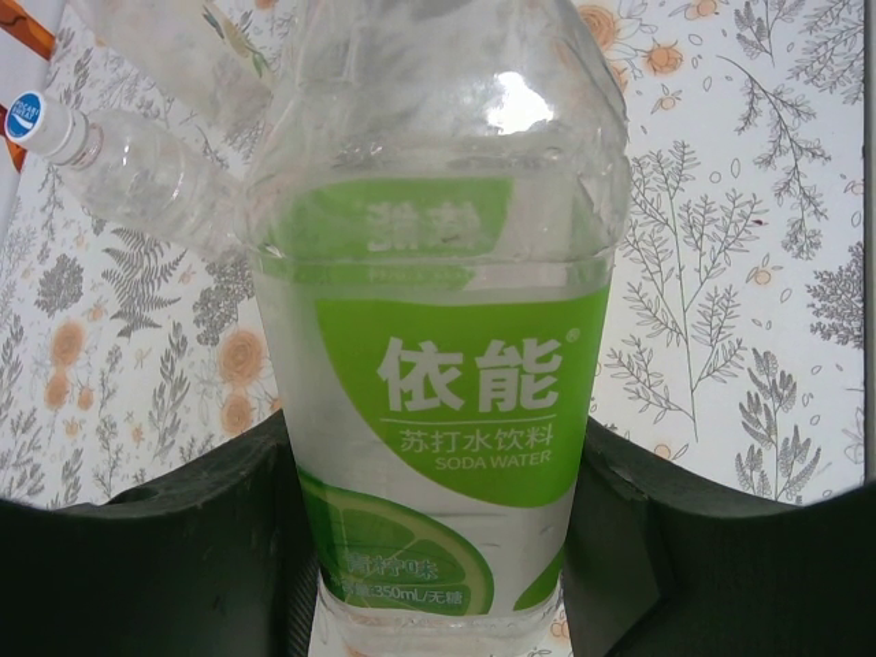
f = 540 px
> Compute the position of the bottle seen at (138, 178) relative to the camera in mm. Axis convention: x right, y down, z forward.
(-173, -89, 313)
> position of the green label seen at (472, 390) wrt camera, x right, y down, z forward, units mm?
(6, 9, 78)
